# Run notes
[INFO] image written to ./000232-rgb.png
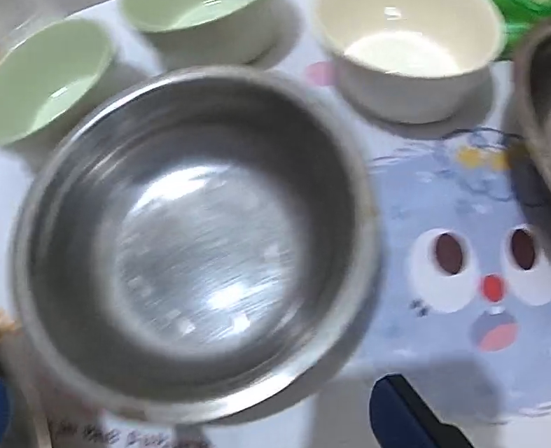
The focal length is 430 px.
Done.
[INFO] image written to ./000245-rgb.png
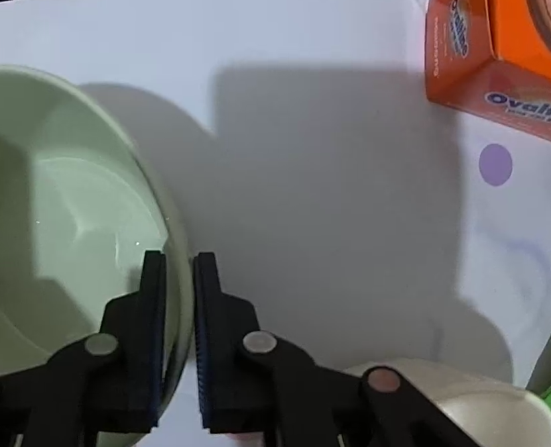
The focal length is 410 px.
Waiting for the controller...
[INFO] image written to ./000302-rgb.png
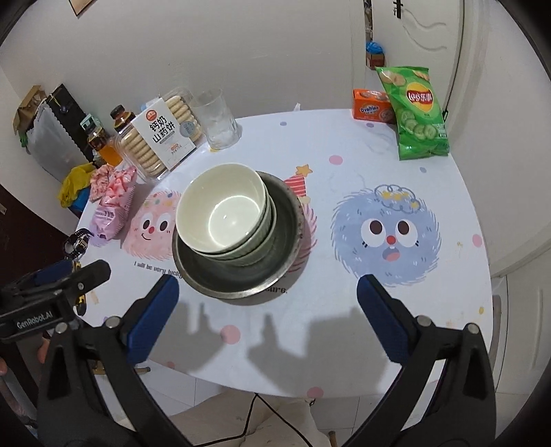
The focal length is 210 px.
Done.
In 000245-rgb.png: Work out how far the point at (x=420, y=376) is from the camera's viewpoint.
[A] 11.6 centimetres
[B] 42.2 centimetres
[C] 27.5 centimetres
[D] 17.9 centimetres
[A]
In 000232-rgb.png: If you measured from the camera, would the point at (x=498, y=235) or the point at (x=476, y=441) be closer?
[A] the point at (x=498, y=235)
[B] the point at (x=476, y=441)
[B]
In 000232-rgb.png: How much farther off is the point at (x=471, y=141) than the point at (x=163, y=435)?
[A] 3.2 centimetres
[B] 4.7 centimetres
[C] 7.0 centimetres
[B]
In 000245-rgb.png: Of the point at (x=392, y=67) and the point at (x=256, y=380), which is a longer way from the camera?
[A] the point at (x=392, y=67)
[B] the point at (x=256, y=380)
[A]
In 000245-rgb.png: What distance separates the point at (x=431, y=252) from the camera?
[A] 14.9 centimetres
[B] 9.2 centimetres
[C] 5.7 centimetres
[A]
